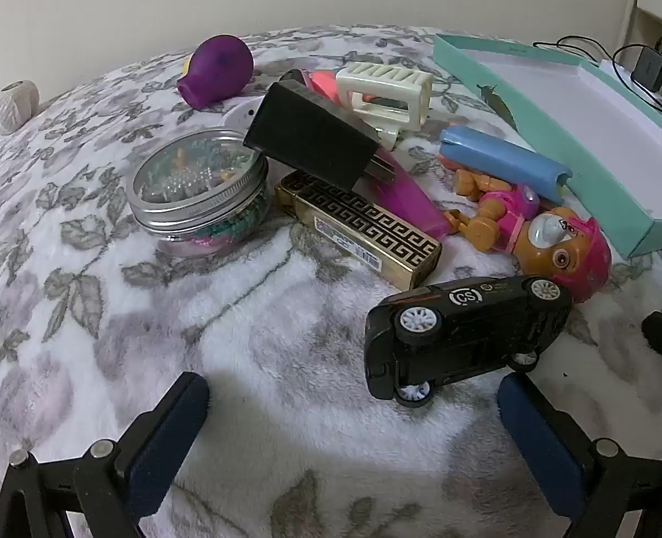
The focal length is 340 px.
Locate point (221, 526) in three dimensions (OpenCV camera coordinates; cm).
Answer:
(-3.5, 7.9, 8.0)

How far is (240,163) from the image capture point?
0.498 ft

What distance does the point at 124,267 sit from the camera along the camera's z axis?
5.84 inches

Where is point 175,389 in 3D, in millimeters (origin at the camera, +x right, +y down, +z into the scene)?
(-49, 37, 94)

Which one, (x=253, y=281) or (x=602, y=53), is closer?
(x=253, y=281)

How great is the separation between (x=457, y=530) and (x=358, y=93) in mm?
216

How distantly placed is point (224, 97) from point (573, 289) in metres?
0.28

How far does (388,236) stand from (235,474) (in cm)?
10.1

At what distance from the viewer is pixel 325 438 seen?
3.87 inches

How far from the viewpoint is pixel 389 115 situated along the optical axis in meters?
0.19

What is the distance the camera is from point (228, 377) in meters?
0.11

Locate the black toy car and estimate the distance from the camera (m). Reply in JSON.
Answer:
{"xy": [464, 329], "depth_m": 0.088}

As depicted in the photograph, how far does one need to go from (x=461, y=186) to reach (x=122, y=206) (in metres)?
0.19

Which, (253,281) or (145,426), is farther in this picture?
(253,281)

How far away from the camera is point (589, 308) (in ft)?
0.39

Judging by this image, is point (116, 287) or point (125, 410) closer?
point (125, 410)

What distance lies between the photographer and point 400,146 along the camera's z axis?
0.20 metres

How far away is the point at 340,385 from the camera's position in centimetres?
10.9
